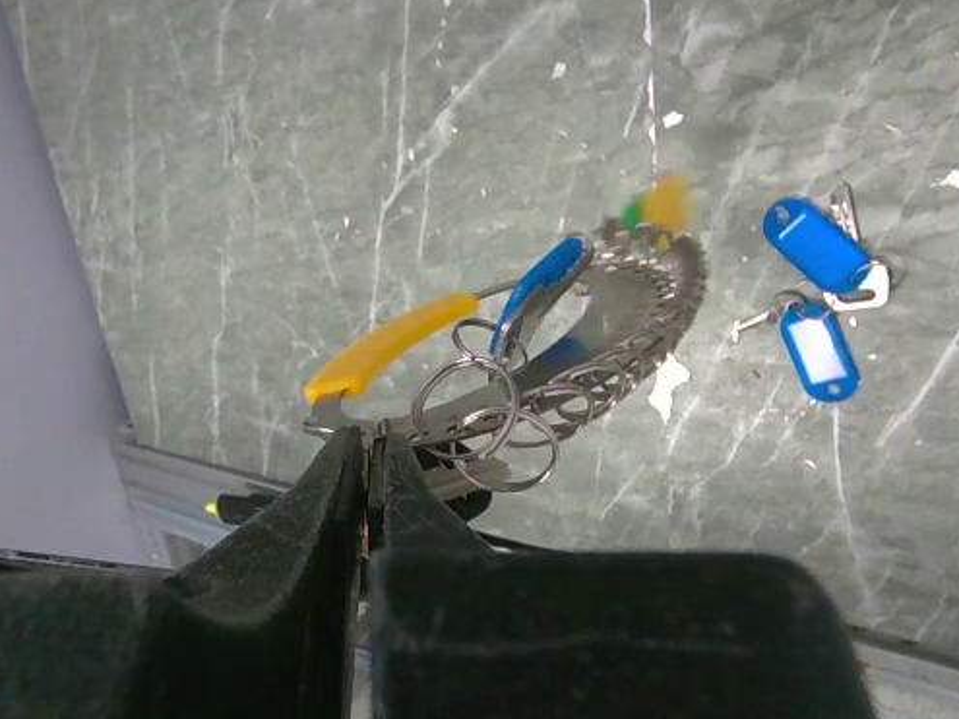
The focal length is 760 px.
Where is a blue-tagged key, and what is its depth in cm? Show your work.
Pixel: (799, 227)
Opposite edges: (773, 205), (859, 286)
Span in the image = sqrt((859 - 773)**2 + (286 - 205)**2) = 118 px
Actual span ~ 4.9 cm
Distance from the camera = focal length * actual span / span in the image = 760 * 4.9 / 118 = 31.6 cm
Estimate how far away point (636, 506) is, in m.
0.43
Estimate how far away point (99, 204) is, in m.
0.62
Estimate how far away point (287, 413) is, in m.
0.58
